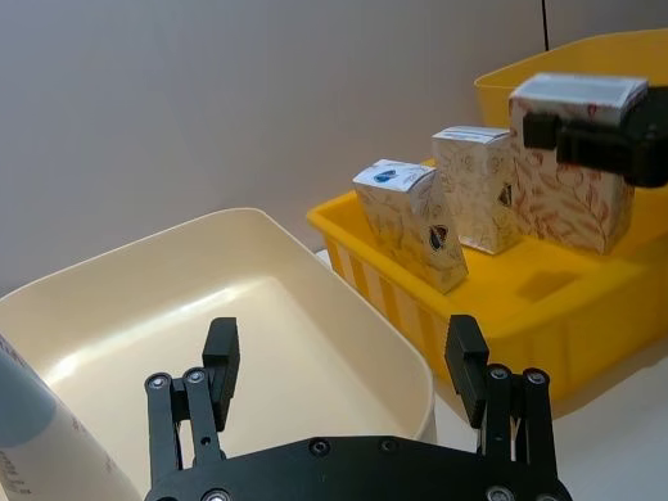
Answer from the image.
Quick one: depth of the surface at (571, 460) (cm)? ~25.2cm
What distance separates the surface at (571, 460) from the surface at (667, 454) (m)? ~0.043m
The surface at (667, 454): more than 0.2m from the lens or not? yes
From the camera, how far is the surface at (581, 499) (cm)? ~23.4cm
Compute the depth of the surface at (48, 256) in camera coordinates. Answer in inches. ~17.0in
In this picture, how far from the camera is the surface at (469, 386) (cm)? ~15.9cm
